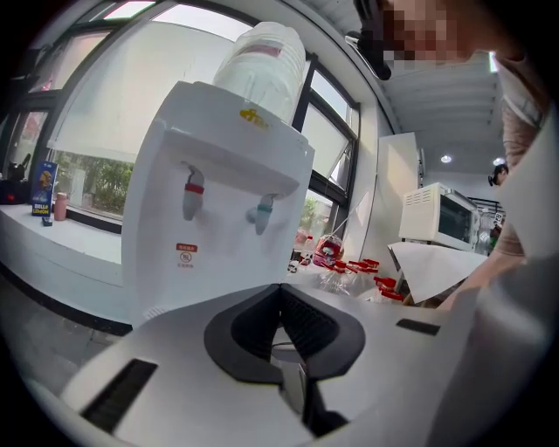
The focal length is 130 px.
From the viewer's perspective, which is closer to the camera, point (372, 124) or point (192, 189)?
point (192, 189)

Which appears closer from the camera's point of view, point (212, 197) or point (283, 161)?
point (212, 197)

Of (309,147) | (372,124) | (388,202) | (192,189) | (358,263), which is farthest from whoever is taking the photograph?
(372,124)

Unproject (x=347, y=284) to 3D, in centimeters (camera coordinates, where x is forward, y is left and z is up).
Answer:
(65.7, -38.4, -35.2)

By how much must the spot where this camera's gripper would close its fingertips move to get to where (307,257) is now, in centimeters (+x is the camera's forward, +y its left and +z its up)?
(69.8, -17.3, -16.9)

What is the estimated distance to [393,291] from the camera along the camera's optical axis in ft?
1.505

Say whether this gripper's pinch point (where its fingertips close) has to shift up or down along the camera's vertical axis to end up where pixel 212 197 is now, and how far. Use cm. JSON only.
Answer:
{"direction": "up", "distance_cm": 9.3}

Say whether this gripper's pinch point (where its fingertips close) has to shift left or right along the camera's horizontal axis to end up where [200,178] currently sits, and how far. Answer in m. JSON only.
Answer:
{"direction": "left", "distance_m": 0.110}

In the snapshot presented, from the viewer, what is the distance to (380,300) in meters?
0.429

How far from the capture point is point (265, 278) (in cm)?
27.1

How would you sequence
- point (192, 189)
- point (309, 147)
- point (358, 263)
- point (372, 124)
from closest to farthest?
1. point (192, 189)
2. point (309, 147)
3. point (358, 263)
4. point (372, 124)

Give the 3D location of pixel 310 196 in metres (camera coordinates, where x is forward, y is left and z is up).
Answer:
(1.247, -0.304, 0.245)

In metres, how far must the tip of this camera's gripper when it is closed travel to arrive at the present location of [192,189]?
0.154

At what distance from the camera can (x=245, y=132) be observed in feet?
0.589

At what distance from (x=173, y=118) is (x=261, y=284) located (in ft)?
1.089

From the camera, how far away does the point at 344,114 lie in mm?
1393

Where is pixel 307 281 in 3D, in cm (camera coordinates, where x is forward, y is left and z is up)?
(74.3, -17.2, -35.8)

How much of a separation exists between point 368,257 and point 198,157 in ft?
4.643

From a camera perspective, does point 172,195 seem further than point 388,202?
No

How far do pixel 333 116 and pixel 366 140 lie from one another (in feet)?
1.711

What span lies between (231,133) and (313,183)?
981 millimetres

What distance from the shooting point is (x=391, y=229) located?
97.2cm

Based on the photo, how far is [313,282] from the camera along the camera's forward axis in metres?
0.757

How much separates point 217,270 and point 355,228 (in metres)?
1.381

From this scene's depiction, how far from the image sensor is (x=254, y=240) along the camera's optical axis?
0.823 feet

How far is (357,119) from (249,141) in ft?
6.700

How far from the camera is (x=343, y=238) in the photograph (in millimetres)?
1350
